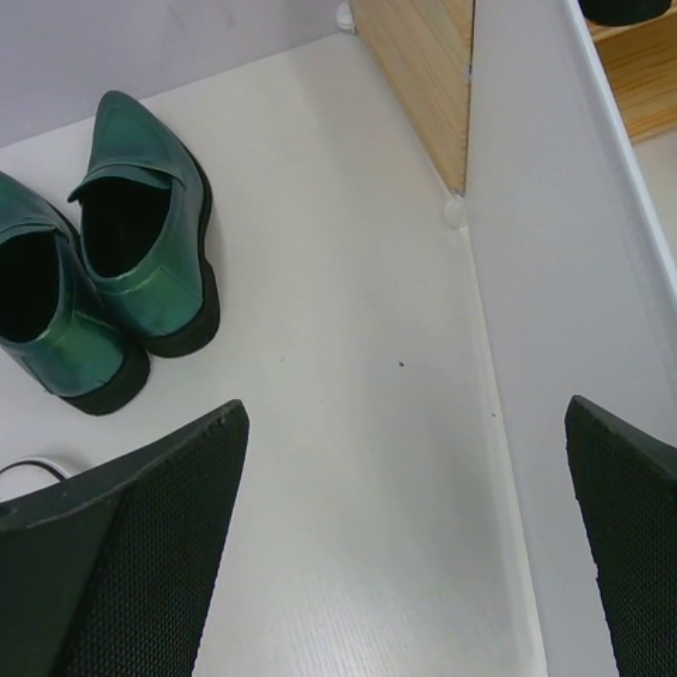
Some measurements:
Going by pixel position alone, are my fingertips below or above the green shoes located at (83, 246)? Below.
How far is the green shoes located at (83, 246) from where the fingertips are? Approx. 38.7 cm.
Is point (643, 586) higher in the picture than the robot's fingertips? No.
